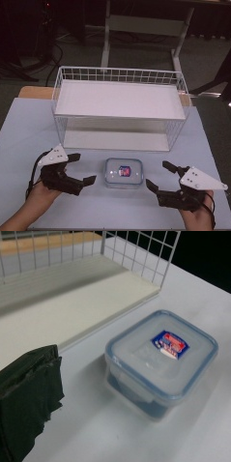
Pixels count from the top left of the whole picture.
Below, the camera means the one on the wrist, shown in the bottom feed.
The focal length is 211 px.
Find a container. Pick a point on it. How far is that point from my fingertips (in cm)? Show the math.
Where the fingertips would meet: pixel (160, 361), depth ≈ 11.4 cm
Container: pixel (161, 358), depth ≈ 21.0 cm
Ahead = object depth - fingertip depth = 21.0 - 11.4 = 9.6 cm
Right of the fingertips ≈ 1.0 cm
Down from the fingertips ≈ 0.4 cm
Total distance = √(ahead² + right² + down²) = √(9.6² + 1.0² + 0.4²) = 9.7 cm
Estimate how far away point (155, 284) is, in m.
0.408
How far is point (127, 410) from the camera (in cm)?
21.8
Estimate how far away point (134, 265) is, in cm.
46.9
